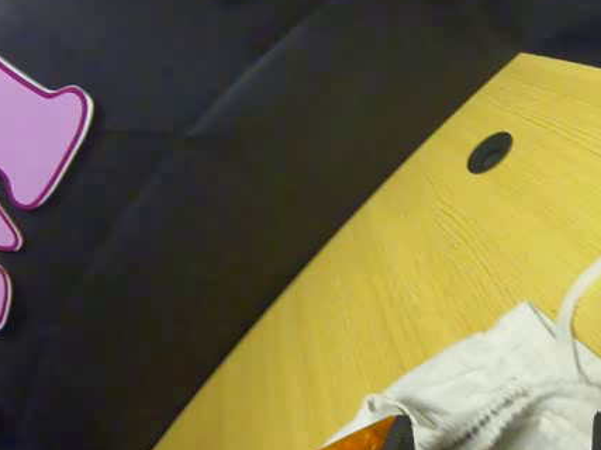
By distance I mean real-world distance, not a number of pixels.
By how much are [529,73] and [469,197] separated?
0.199 meters

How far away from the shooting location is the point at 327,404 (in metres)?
0.364

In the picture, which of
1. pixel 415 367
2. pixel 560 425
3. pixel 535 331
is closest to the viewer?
pixel 560 425

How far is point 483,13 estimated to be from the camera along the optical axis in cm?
43.7

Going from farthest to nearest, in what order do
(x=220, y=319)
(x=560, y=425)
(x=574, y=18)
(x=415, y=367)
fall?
(x=220, y=319) → (x=574, y=18) → (x=415, y=367) → (x=560, y=425)

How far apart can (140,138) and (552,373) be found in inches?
16.67

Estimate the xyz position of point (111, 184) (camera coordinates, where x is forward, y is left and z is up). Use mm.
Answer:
(451, 207, 46)

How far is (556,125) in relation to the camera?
32.4cm

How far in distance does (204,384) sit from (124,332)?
16.9cm

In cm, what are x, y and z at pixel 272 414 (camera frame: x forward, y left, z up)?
(43.3, 4.5, -21.5)

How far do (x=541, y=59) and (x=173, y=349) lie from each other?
618 mm

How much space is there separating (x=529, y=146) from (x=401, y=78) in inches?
7.41

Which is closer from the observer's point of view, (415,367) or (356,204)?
(415,367)

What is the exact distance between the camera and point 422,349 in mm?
302

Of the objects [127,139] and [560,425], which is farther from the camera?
[127,139]

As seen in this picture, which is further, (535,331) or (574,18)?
(574,18)

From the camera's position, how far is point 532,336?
0.221 metres

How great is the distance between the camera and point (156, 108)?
1.397 ft

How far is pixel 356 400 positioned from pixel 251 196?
0.271 meters

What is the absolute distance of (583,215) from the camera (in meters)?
0.243

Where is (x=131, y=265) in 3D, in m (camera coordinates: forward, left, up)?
(0.503, 0.203, -0.049)

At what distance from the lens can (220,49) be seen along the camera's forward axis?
0.410 metres

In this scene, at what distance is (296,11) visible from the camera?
1.329ft
